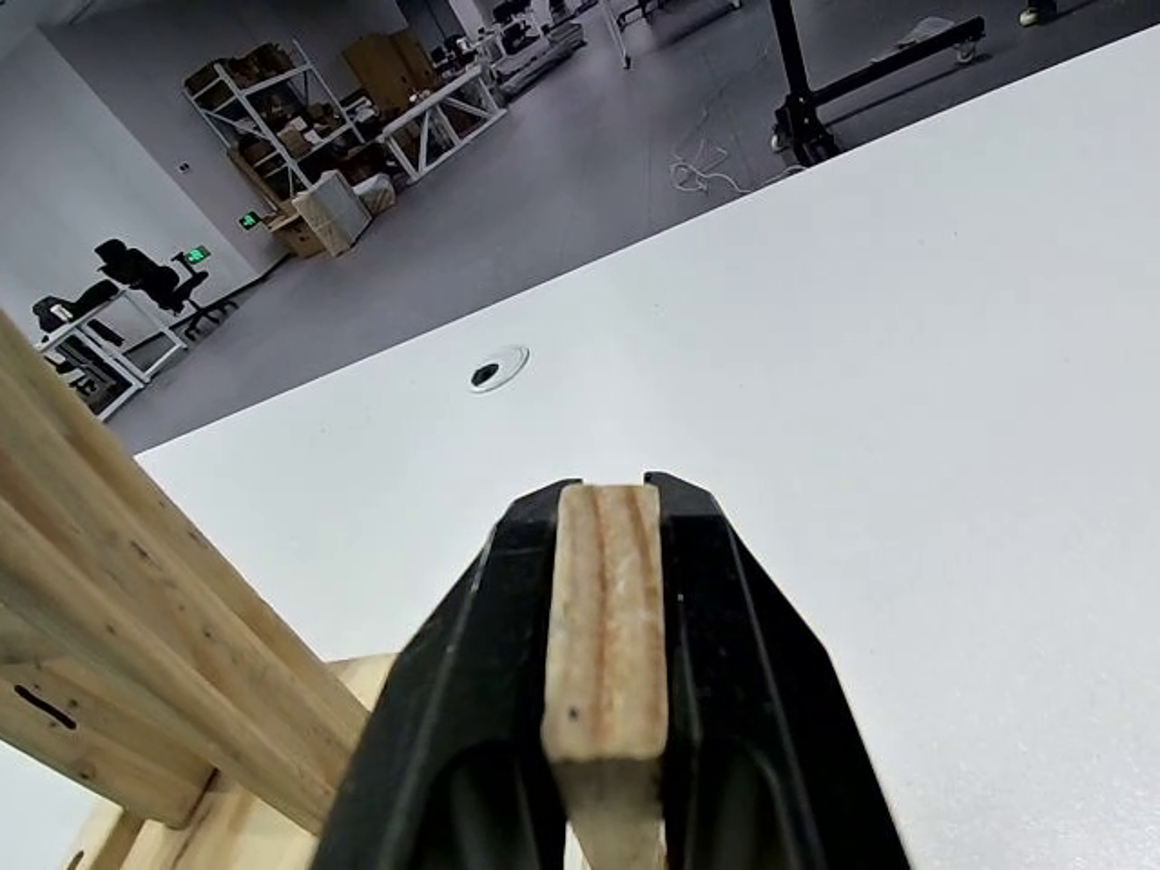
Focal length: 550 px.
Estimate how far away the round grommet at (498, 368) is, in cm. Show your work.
Actual span ~ 5.6 cm
Opposite edges: (472, 388), (526, 348)
Span in the image = sqrt((526 - 472)**2 + (388 - 348)**2) = 67 px
Distance = focal length * actual span / span in the image = 550 * 5.6 / 67 = 46.0 cm
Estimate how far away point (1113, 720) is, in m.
0.15
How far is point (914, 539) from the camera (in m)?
0.21
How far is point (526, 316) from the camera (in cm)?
50.4
